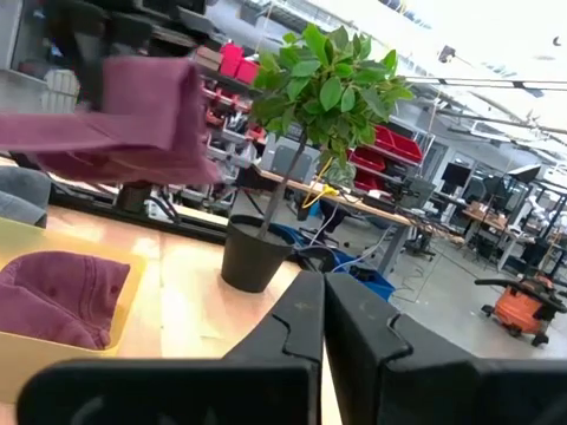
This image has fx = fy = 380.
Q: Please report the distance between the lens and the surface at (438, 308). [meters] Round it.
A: Its depth is about 3.40 m.
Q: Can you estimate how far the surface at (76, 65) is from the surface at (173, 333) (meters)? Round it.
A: 0.31 m
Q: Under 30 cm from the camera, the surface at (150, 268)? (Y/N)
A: N
